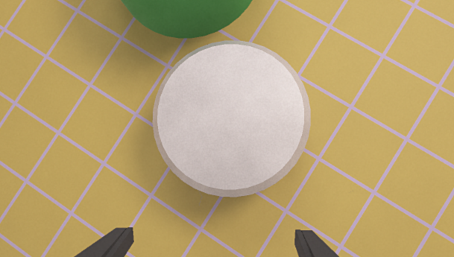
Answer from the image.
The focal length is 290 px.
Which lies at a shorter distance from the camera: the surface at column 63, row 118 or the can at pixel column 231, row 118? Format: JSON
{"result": "can at pixel column 231, row 118"}

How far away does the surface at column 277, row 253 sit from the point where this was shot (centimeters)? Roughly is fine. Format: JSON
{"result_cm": 17}

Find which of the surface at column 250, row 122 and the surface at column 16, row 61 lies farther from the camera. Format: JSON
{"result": "surface at column 16, row 61"}

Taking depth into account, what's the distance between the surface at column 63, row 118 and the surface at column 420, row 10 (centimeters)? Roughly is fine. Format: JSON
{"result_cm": 24}

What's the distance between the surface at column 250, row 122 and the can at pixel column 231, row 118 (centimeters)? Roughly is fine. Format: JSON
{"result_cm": 1}

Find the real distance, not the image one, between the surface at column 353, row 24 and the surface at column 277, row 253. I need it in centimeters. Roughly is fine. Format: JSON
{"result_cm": 15}

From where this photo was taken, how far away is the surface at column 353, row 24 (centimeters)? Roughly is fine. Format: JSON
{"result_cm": 19}

